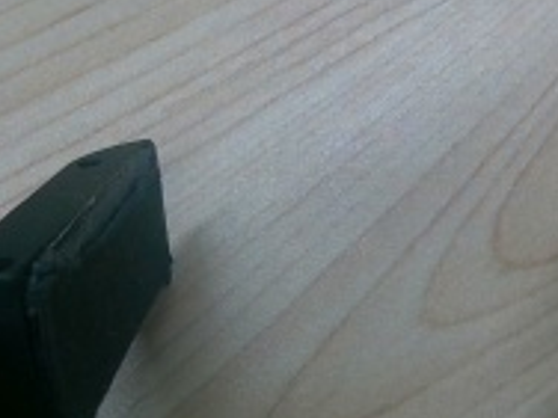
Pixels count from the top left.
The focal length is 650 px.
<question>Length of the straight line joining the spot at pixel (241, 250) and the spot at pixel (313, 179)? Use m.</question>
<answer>Roughly 0.017 m in a straight line.</answer>
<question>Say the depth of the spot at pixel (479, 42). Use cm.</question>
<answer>It's roughly 11.5 cm from the lens.</answer>
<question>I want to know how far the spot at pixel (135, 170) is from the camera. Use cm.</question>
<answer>Estimated at 8.5 cm.</answer>
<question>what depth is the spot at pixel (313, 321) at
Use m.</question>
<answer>Roughly 0.098 m from the viewpoint.</answer>
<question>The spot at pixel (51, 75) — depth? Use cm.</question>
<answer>12.3 cm, roughly.</answer>
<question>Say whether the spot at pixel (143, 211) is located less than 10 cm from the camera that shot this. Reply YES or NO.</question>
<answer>YES</answer>
